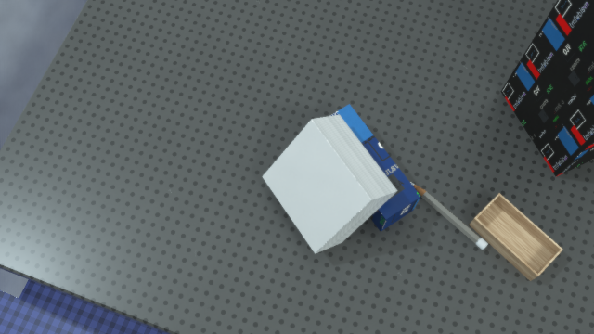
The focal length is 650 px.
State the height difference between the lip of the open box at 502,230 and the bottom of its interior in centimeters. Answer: 2
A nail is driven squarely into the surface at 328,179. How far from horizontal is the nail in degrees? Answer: 41
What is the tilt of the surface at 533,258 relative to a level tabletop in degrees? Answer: 0
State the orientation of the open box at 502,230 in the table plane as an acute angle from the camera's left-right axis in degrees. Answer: 46
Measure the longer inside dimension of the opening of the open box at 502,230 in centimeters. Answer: 7
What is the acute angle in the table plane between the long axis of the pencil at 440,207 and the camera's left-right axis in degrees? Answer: 44
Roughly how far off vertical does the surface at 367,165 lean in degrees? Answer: 49
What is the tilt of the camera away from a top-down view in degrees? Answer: 21
